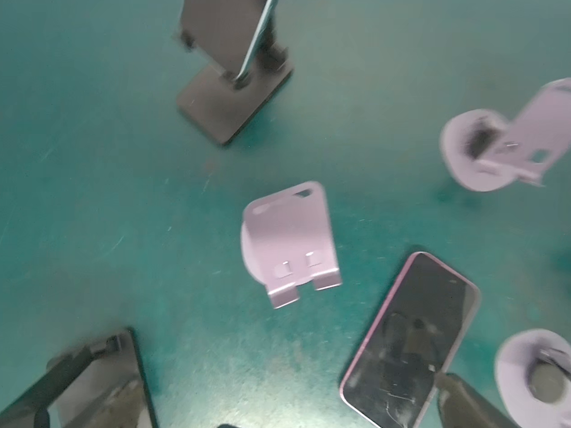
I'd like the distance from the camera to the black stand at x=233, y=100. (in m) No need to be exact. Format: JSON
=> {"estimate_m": 0.32}
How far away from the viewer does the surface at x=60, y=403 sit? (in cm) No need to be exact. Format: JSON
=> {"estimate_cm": 25}
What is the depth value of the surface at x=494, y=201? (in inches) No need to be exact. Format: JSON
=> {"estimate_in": 12}
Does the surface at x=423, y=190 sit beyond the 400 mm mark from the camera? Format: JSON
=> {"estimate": false}
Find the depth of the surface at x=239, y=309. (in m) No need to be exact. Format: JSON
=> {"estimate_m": 0.28}
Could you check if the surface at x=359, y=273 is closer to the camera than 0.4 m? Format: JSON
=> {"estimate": true}
